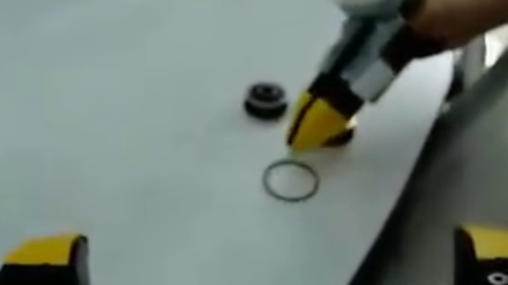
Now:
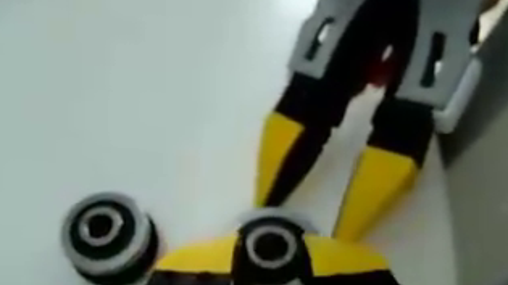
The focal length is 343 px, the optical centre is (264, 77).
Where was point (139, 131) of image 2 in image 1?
[287, 72]
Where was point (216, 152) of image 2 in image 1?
hidden
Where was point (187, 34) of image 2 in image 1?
[321, 37]
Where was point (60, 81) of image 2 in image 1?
[242, 40]
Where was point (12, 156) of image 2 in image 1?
[212, 65]
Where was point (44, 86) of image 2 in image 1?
[231, 39]
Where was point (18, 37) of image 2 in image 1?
[208, 9]
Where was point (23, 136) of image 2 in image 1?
[219, 58]
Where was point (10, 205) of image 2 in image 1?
[210, 83]
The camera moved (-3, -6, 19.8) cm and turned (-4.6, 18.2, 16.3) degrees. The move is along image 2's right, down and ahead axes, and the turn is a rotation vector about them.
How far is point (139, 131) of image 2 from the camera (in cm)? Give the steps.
Match in image 1: (287, 72)
Lens distortion: too large to triangulate
Depth by eye ≈ 19.9 cm
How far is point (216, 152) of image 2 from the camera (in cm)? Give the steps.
Match in image 1: hidden, so can't triangulate
Depth by eye ≈ 18.6 cm
